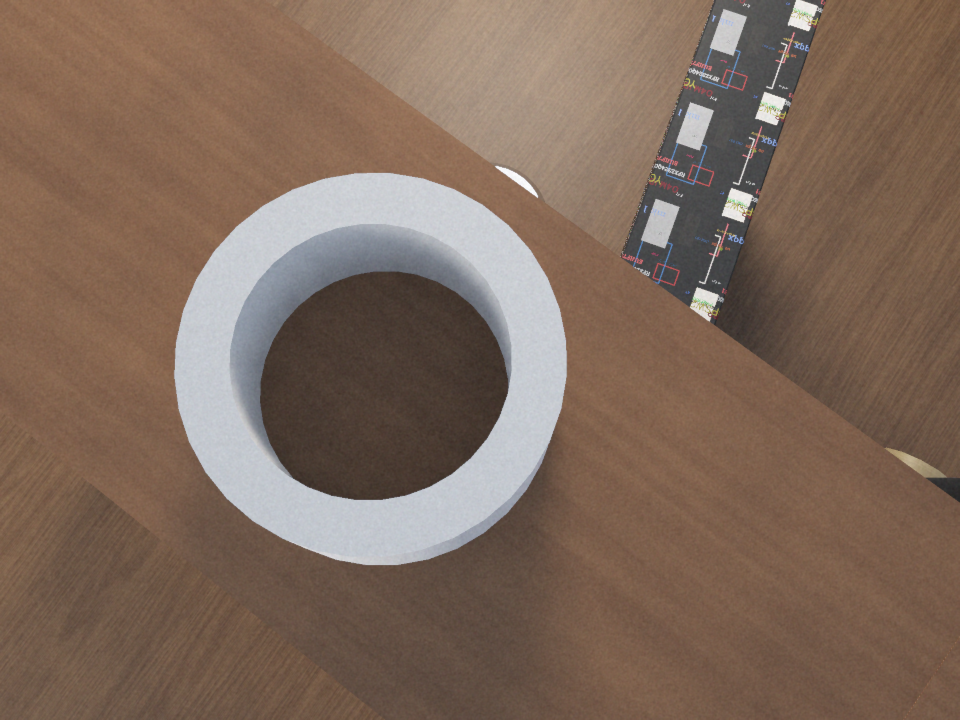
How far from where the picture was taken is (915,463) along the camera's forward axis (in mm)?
762

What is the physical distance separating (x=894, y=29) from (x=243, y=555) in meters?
0.75

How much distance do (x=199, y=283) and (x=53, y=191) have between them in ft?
0.29

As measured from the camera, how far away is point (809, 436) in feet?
1.27

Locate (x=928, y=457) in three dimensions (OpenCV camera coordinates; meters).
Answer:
(0.312, 0.068, 0.886)

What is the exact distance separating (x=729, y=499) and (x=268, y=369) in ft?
0.48

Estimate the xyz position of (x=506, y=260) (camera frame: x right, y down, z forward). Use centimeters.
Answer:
(0.7, -2.7, 34.8)

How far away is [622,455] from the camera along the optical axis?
1.264 feet

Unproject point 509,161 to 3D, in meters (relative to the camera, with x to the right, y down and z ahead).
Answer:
(0.022, -0.145, 0.931)

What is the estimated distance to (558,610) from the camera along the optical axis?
14.81 inches

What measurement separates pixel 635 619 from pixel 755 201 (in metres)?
0.30

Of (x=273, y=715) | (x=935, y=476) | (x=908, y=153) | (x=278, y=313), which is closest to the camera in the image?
(x=278, y=313)

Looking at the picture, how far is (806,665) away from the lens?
373 millimetres

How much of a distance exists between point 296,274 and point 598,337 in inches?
3.72

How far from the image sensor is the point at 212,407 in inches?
13.38

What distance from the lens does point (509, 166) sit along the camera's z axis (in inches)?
35.32

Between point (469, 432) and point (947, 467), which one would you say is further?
point (947, 467)

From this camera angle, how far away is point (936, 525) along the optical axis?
0.38 m

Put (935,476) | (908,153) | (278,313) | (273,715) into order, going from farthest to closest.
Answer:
(908,153), (273,715), (935,476), (278,313)

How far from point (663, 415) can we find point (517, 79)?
600 mm

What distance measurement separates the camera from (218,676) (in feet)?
2.81

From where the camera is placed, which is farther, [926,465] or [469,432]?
[926,465]
